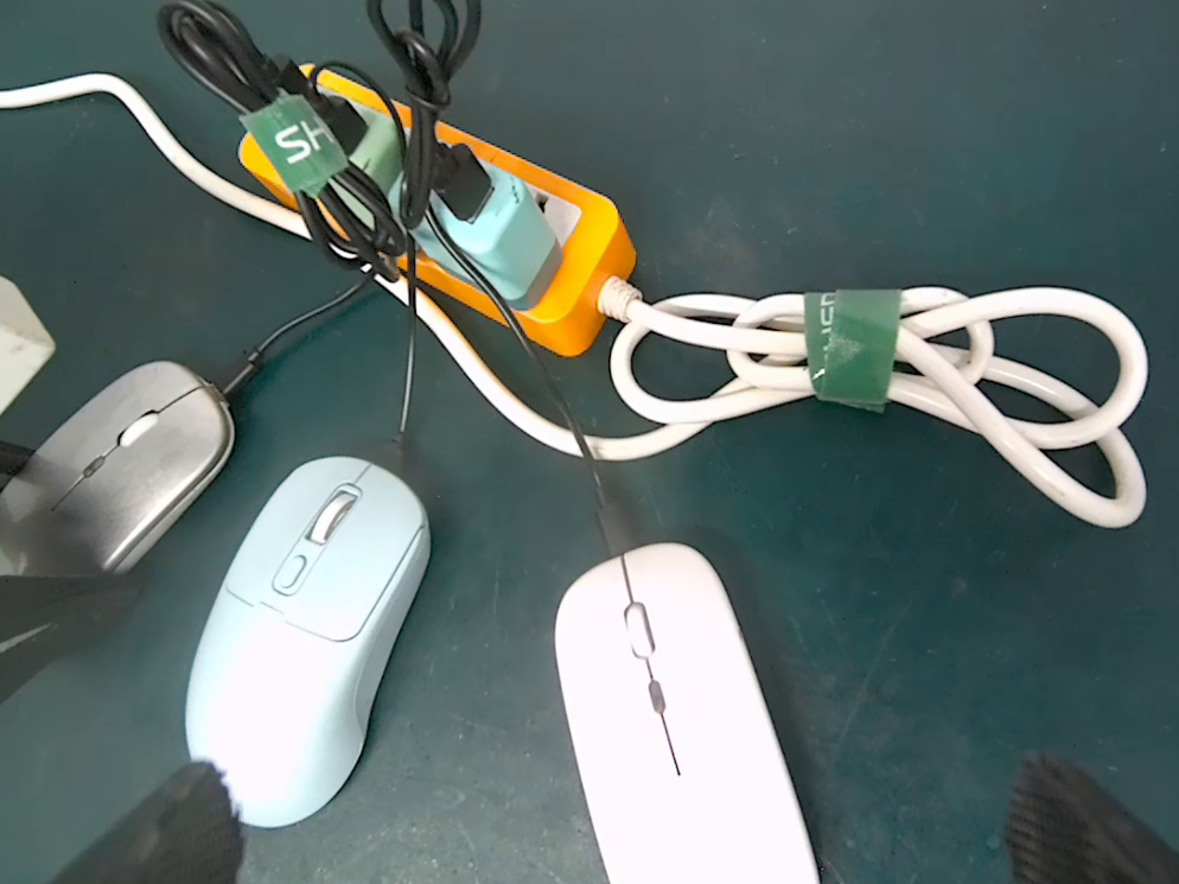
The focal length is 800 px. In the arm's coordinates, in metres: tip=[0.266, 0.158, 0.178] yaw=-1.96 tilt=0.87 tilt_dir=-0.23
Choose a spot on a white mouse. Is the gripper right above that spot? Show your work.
White mouse: pixel (694, 808)
Where the gripper would land: (708, 752)
Offset right in the picture ≈ -0.005 m
Offset up in the picture ≈ -0.014 m
Picture right, in the arm's axes = (cos(yaw), sin(yaw)) = (cos(-1.96), sin(-1.96)) = (-0.379, -0.925)
Picture up, in the arm's axes = (-sin(yaw), cos(yaw)) = (0.925, -0.379)
Move = offset right * picture right + offset up * picture up = -0.005 * (-0.379, -0.925) + (-0.014) * (0.925, -0.379) = (-0.011, 0.010) m
New position = tip + move = (0.266, 0.158) + (-0.011, 0.010) = (0.255, 0.168) m
Length of the move = sqrt((-0.011)^2 + 0.010^2) = 0.015 m
Lined up (within 0.02 m)? 0.015 < 0.02, so yes
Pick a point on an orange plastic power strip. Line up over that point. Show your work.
Orange plastic power strip: pixel (559, 319)
Where the gripper would land: (708, 752)
Offset right in the picture ≈ -0.047 m
Offset up in the picture ≈ 0.127 m
Picture right, in the arm's axes = (cos(yaw), sin(yaw)) = (cos(-1.96), sin(-1.96)) = (-0.379, -0.925)
Picture up, in the arm's axes = (-sin(yaw), cos(yaw)) = (0.925, -0.379)
Move = offset right * picture right + offset up * picture up = -0.047 * (-0.379, -0.925) + 0.127 * (0.925, -0.379) = (0.135, -0.005) m
New position = tip + move = (0.266, 0.158) + (0.135, -0.005) = (0.401, 0.153) m
Length of the move = sqrt(0.135^2 + (-0.005)^2) = 0.135 m
Already lined up (within 0.02 m)? 0.135 >= 0.02, so no
